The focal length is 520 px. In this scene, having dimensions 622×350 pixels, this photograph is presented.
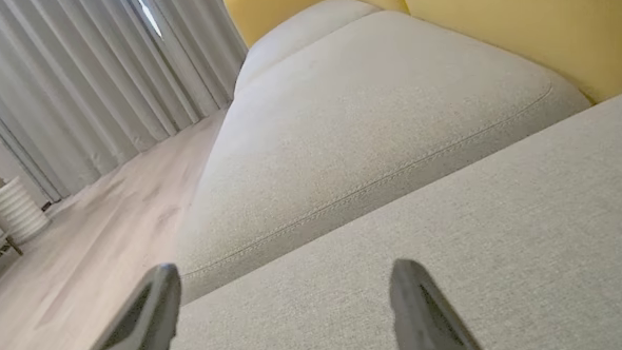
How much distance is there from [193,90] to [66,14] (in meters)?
0.962

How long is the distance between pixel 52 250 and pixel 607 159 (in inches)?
111.22

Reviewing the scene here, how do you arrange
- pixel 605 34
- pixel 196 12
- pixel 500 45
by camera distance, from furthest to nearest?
1. pixel 196 12
2. pixel 500 45
3. pixel 605 34

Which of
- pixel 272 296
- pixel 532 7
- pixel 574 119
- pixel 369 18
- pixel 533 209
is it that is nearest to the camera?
pixel 533 209

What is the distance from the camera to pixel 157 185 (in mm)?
2691

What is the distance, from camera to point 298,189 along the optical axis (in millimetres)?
648

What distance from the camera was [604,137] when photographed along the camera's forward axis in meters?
0.387

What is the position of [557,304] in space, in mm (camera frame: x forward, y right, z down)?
(256, 121, 64)

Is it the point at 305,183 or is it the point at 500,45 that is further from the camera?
the point at 500,45

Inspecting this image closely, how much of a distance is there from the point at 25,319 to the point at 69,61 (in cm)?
228.2

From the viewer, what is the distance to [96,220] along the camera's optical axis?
272.1cm

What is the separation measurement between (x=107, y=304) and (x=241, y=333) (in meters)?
1.423

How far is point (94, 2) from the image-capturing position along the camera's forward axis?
11.551ft

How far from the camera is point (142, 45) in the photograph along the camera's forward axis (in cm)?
362.7

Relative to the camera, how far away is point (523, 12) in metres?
0.723

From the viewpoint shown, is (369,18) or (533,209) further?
(369,18)

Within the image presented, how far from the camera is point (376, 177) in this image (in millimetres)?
608

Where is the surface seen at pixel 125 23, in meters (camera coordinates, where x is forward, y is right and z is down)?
(3.577, -1.253, -1.017)

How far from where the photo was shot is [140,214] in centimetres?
237.4

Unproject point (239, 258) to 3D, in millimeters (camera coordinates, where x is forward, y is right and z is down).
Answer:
(624, -87, 102)

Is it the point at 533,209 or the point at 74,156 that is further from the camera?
the point at 74,156

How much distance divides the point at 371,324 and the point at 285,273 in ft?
0.446

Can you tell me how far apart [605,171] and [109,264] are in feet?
6.273
